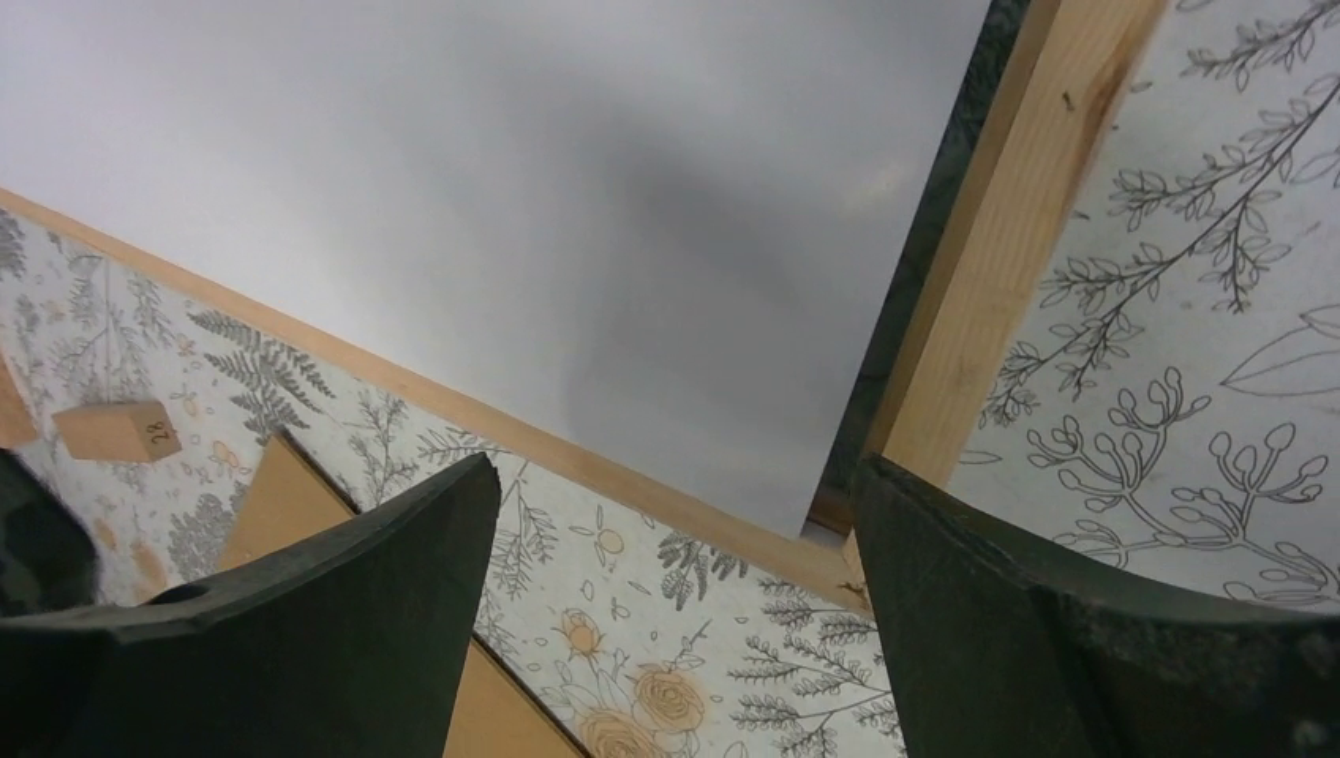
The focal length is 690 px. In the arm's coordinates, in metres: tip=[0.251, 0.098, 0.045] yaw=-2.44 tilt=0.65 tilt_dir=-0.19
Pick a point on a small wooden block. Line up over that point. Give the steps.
Small wooden block: pixel (124, 430)
Going straight down, the gripper lands at: (741, 401)
Error right in the picture ≈ -0.294 m
Error up in the picture ≈ -0.060 m
Picture right, in the arm's axes = (cos(yaw), sin(yaw)) = (cos(-2.44), sin(-2.44)) = (-0.764, -0.645)
Picture up, in the arm's axes = (-sin(yaw), cos(yaw)) = (0.645, -0.764)
Move = error right · picture right + error up · picture up = -0.294 · (-0.764, -0.645) + (-0.060) · (0.645, -0.764) = (0.186, 0.235) m
Goal = tip + move = (0.251, 0.098) + (0.186, 0.235) = (0.437, 0.333) m
Length of the move = √(0.186² + 0.235²) = 0.300 m
Lined up to begin with (within 0.02 m)? 0.300 ≥ 0.02, so no
